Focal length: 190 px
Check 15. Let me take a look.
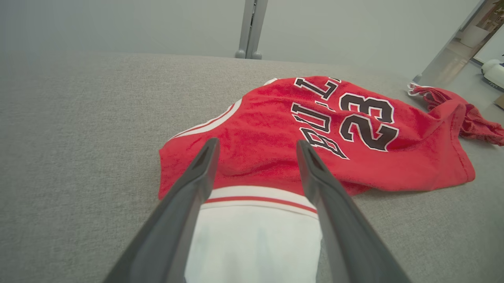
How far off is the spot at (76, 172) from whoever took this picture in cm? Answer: roughly 16.8 cm
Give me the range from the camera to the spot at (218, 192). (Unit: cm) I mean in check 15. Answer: roughly 16.9 cm
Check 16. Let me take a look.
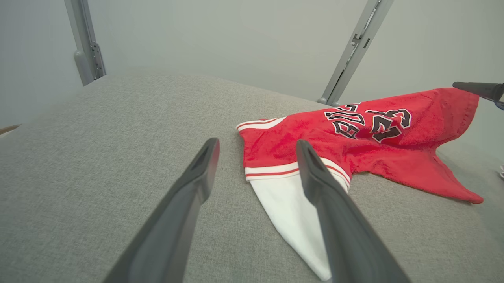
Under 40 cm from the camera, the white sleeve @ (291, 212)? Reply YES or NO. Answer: YES
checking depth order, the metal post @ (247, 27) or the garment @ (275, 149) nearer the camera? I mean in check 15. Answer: the garment
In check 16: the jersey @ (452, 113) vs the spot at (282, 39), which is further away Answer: the spot at (282, 39)
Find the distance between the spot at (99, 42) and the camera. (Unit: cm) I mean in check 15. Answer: roughly 59.3 cm
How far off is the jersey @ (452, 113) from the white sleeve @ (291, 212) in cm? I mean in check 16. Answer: roughly 37.9 cm
